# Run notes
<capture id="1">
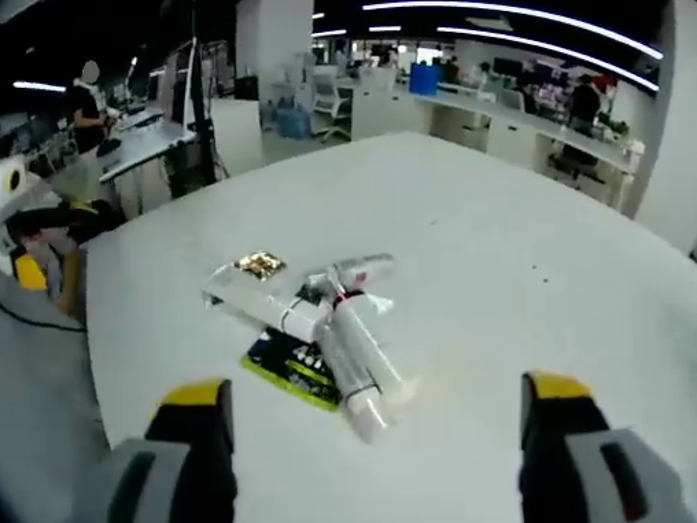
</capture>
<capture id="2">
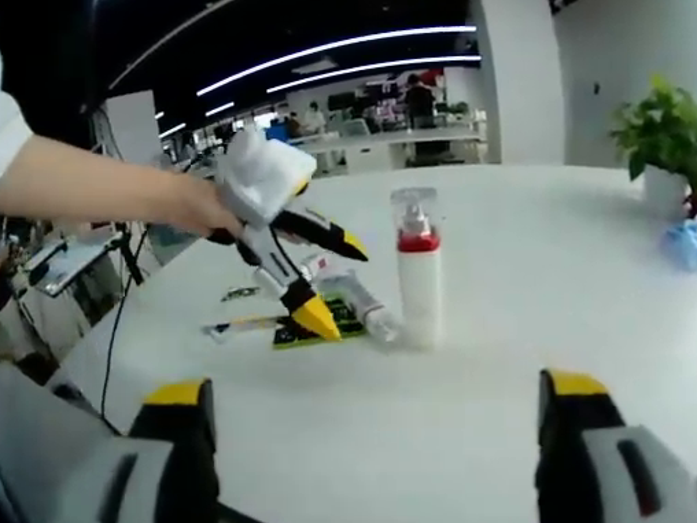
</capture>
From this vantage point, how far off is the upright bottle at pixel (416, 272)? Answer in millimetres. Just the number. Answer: 249
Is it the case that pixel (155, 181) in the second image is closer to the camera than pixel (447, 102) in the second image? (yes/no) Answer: yes
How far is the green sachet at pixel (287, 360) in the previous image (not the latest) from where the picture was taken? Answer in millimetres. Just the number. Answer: 290
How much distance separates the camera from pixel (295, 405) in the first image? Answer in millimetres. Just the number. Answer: 251
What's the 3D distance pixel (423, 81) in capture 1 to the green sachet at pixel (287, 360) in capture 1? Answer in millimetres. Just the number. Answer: 2909
